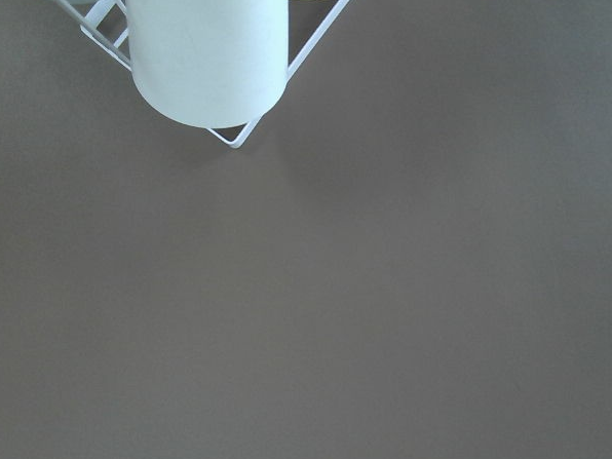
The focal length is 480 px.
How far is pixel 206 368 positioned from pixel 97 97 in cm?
19.9

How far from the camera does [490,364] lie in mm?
306

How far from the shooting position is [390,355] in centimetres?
31.0

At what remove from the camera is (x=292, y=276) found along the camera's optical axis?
31.5 cm

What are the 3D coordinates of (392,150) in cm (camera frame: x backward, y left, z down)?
(-31.3, -5.7, -5.2)

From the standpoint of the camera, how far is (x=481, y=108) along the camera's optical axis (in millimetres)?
311

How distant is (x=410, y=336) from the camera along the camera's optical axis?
310mm

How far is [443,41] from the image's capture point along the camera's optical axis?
12.33 inches

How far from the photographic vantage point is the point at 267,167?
318 millimetres

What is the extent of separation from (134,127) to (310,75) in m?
0.124

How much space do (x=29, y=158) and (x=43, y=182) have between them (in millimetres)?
20

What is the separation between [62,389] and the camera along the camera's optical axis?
0.322 meters

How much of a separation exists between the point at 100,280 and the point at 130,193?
6.3 cm

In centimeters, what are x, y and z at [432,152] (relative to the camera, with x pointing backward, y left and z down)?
(-31.2, -8.2, -5.0)

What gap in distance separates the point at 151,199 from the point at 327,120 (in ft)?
0.423

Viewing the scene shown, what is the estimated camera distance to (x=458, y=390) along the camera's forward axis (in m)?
0.307

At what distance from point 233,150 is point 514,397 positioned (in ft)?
0.797

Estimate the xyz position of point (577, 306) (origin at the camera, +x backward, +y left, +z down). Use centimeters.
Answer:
(-30.4, -17.2, 4.9)
